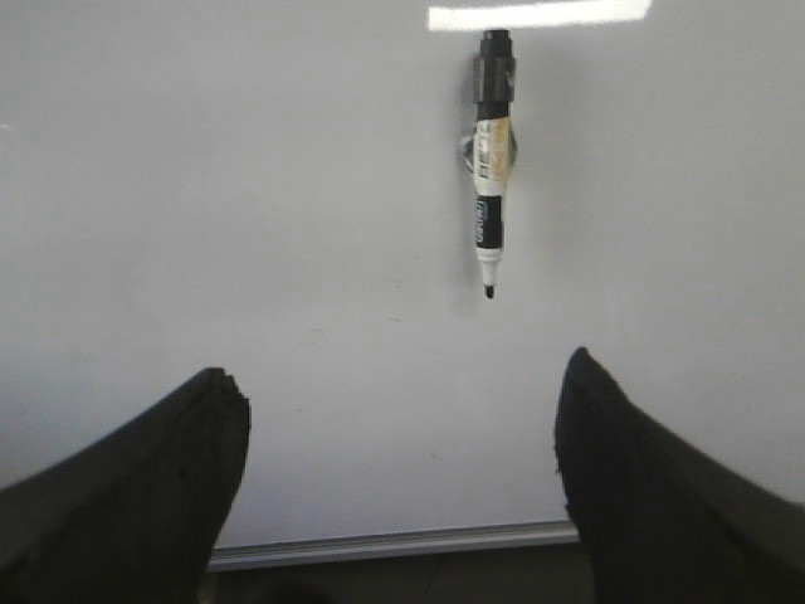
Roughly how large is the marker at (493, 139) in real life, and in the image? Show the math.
Actual size: about 13.7 cm
Opposite edges: (491, 298), (495, 30)
Size in the image = sqrt((495 - 491)^2 + (298 - 30)^2) = 268 px
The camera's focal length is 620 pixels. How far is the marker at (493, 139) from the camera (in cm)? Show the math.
Depth = focal length * actual size / size in the image = 620 * 13.7 / 268 = 31.7 cm
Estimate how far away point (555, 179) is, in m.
0.343
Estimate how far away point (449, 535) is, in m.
0.421
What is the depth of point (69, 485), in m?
0.074
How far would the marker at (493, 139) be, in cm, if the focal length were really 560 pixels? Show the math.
Depth = focal length * actual size / size in the image = 560 * 13.7 / 268 = 28.6 cm
